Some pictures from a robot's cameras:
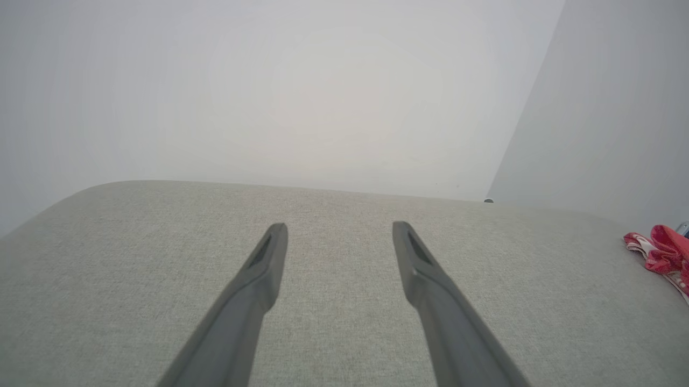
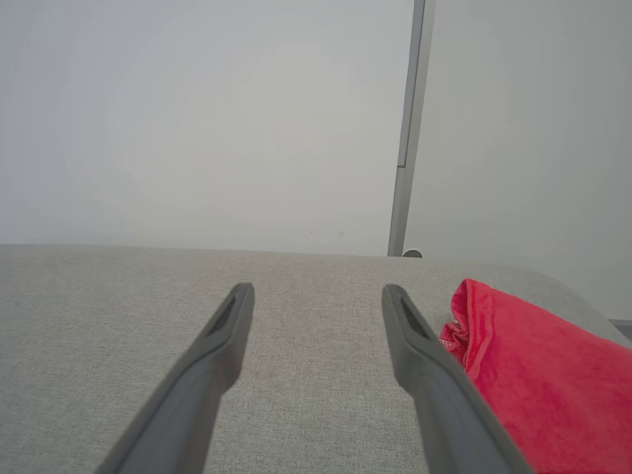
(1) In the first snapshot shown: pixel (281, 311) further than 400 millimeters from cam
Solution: No
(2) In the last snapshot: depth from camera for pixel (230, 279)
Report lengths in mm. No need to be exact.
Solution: Roughly 384 millimeters from the viewpoint.
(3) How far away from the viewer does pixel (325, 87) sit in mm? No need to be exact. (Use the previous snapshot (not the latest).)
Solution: I'd estimate 592 millimeters.
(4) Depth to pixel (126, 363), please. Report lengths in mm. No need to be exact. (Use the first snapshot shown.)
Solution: Approximately 183 millimeters.
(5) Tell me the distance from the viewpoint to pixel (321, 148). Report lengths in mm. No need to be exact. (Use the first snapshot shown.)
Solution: Somewhere near 655 millimeters.
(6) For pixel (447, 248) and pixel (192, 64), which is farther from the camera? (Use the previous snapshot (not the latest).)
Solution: Probably pixel (192, 64).
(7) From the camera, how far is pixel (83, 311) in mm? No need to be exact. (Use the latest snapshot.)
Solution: Roughly 328 millimeters.
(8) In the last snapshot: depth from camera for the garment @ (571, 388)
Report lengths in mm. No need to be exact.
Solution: About 209 millimeters.
